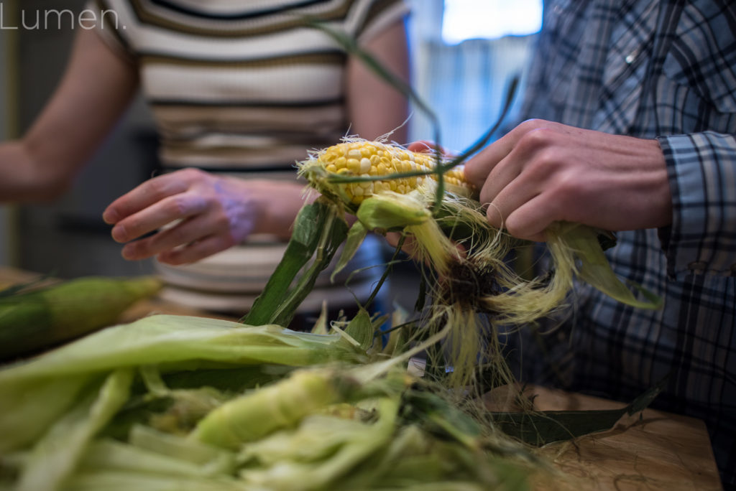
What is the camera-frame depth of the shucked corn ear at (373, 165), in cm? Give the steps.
Opposite edges: (312, 182), (461, 166)
True span parallel to the image plane ≈ 15.1 cm
Apparent span = √((461 - 312)² + (182 - 166)²) = 150 px
Focal length ≈ 450 px
Depth = focal length × true span / apparent span = 450 × 15.1 / 150 = 45.3 cm
